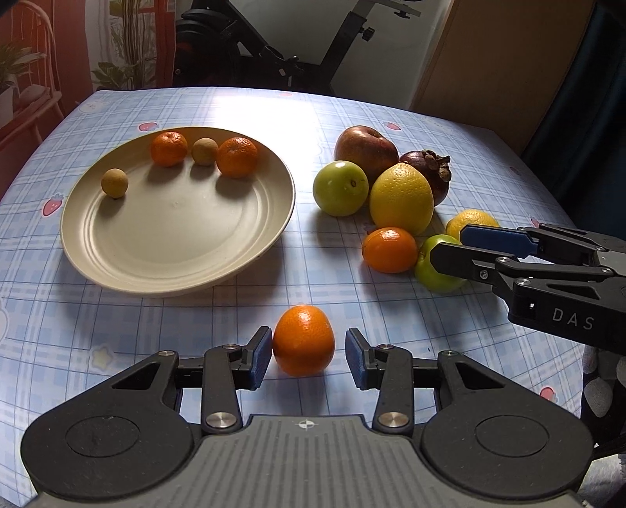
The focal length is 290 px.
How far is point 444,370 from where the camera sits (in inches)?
3.20

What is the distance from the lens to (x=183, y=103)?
0.346 meters

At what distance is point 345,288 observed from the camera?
21.2 centimetres

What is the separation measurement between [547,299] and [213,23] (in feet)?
3.933

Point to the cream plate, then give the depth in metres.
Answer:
(117, 270), 0.173 metres

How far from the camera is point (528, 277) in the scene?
109mm

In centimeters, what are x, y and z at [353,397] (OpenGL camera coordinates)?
(2.8, -8.1, -16.5)

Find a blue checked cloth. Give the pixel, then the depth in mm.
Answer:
(350, 116), 396 mm

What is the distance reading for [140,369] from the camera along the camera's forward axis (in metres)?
0.079

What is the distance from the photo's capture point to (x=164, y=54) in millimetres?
742

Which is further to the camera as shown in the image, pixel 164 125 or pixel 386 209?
pixel 164 125

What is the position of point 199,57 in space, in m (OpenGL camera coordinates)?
(-0.421, 0.811, -0.867)

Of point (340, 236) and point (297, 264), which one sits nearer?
point (297, 264)

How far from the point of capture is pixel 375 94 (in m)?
1.139

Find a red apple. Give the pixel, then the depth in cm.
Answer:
(366, 146), 24.0 cm

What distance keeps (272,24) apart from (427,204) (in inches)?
49.85

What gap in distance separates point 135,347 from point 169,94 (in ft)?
1.298

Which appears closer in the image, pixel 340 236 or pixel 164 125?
pixel 340 236

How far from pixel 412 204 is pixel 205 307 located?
17.1 cm

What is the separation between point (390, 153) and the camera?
246mm

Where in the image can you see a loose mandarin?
(303, 340)
